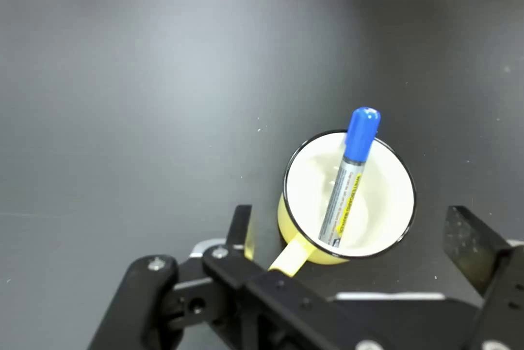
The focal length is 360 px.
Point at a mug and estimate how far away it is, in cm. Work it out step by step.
Position in the image: (380, 219)
Endpoints: (280, 198), (413, 216)
Size in the image = sqrt((413 - 280)**2 + (216 - 198)**2) = 134 px
Actual size ~ 9.3 cm
Depth = focal length * actual size / size in the image = 360 * 9.3 / 134 = 25.0 cm
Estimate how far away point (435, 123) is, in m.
0.381
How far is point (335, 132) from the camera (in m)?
0.261
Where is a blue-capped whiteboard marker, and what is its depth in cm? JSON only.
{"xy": [335, 217], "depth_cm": 23.1}
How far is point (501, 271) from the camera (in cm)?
9.8
